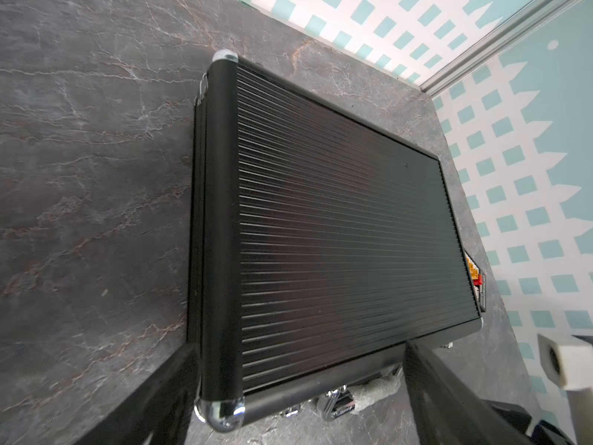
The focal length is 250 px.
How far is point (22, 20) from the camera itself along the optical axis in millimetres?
158

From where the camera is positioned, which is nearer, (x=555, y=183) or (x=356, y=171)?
(x=356, y=171)

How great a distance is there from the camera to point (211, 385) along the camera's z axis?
111mm

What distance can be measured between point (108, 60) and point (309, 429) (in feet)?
0.988

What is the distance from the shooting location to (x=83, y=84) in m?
0.169

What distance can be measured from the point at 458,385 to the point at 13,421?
186 mm

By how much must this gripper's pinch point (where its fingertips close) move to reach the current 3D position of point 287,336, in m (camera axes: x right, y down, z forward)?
(-0.006, 0.009, 0.039)

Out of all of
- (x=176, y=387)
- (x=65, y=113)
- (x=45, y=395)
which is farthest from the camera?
(x=65, y=113)

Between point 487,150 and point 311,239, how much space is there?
0.561 metres

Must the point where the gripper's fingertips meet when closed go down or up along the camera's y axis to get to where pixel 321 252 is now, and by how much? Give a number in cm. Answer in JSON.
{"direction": "up", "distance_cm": 2.9}

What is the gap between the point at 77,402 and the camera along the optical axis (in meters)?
0.131

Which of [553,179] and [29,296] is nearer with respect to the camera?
[29,296]

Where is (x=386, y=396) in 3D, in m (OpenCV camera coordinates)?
(0.091, 0.164, 0.253)

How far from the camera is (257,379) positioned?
0.393ft

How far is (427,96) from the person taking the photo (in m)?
0.548

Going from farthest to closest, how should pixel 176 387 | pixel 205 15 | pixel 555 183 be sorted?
pixel 555 183
pixel 205 15
pixel 176 387

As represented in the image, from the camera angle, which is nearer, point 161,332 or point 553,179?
point 161,332

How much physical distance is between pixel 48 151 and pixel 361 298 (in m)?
0.213

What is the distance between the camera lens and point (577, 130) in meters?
0.420

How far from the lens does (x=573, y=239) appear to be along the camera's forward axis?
0.439 meters

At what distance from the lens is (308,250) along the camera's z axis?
160mm

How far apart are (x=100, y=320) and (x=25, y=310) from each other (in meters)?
0.032

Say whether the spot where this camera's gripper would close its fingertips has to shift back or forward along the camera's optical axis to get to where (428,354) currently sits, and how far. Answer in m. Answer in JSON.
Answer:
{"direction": "back", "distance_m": 0.017}

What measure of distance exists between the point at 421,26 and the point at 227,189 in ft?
1.609

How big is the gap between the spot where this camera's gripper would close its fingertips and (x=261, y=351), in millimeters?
36

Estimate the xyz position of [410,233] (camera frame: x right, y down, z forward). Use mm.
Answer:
(108, 10, 233)

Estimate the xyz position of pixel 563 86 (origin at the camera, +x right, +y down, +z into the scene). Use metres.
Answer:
(0.477, -0.227, 0.428)
